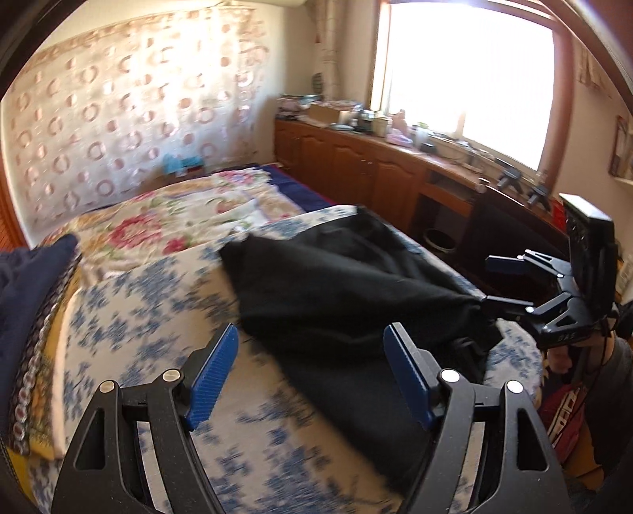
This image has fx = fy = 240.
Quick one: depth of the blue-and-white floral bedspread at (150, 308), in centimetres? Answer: around 23.4 cm
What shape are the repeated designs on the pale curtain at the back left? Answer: Many of the designs on the curtain are round rings.
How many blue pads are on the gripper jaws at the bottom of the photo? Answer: Two.
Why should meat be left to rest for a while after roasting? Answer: Resting helps the meat hold on to its juices when it is sliced.
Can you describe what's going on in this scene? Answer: A gripper is held over a bed with patterned covers, where a rumpled black cloth is lying. Behind the bed, a long wooden counter with cabinets and assorted items runs beneath a bright window. Another gripper is visible on the right, with a person's hand near it.
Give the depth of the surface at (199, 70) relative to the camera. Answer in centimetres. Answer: around 120.9 cm
